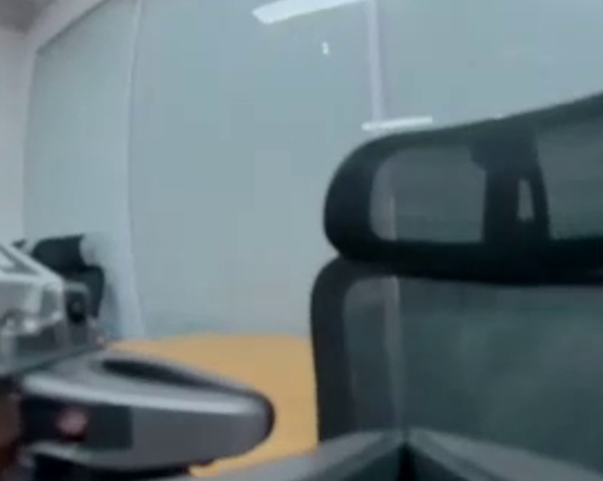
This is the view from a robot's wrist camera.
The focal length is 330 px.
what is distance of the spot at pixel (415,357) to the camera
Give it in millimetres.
347 mm.
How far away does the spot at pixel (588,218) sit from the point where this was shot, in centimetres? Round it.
20 cm.
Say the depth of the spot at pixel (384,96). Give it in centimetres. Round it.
95 cm.
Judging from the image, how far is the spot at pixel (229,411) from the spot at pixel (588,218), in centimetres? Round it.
27 cm.
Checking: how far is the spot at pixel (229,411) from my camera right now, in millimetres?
129 mm.
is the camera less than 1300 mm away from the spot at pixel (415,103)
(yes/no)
Yes.
